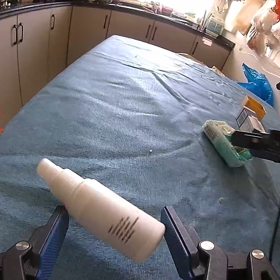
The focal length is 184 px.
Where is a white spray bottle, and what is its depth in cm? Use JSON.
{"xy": [104, 208], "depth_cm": 9.9}
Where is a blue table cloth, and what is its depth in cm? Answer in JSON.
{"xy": [116, 118], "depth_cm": 21.6}
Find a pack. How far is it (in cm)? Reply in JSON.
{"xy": [223, 142], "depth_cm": 21.1}
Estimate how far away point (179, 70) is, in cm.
40.6
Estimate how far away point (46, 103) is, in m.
0.21
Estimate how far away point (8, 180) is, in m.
0.14
